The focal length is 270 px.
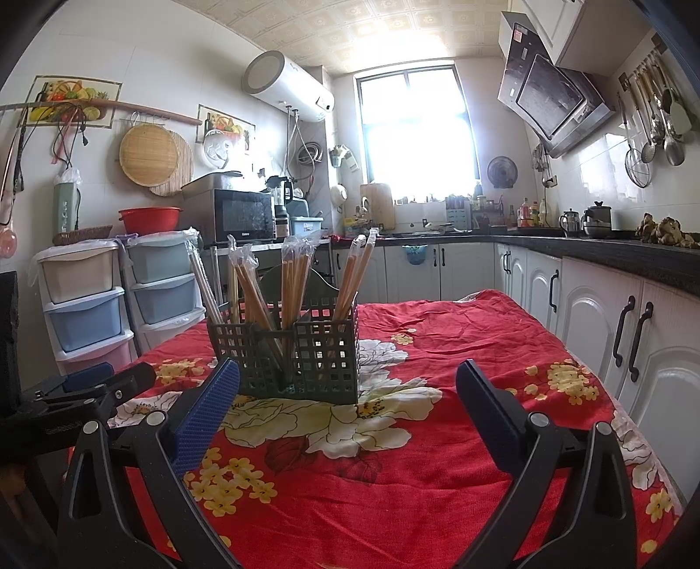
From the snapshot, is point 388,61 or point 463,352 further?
point 388,61

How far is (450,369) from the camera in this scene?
329mm

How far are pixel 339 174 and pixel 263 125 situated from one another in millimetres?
923

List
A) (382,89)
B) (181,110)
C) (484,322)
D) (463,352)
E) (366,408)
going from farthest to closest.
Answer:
(382,89)
(181,110)
(484,322)
(463,352)
(366,408)

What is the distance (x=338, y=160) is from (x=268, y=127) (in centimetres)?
75.2

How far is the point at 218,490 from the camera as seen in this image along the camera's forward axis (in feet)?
0.510

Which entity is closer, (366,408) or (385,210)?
(366,408)

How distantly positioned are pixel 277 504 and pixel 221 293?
1069 millimetres

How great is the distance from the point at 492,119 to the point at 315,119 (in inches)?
66.52

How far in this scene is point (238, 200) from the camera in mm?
1187

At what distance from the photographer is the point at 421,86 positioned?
7.134ft

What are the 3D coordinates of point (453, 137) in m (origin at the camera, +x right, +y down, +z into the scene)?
(1.025, -1.461, 2.165)

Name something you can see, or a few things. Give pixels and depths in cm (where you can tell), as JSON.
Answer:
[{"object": "dark green lattice utensil basket", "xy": [302, 355], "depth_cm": 28.1}, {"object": "black counter", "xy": [613, 258]}, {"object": "red flowered tablecloth", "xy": [460, 350], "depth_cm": 37.2}, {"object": "microwave", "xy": [245, 217], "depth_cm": 123.8}]

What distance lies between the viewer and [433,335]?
0.445 meters

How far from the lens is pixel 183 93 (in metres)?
1.080

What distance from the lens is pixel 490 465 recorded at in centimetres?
16.0

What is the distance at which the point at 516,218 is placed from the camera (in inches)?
75.67

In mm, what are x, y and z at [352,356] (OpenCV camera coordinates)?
(5, 71, 274)
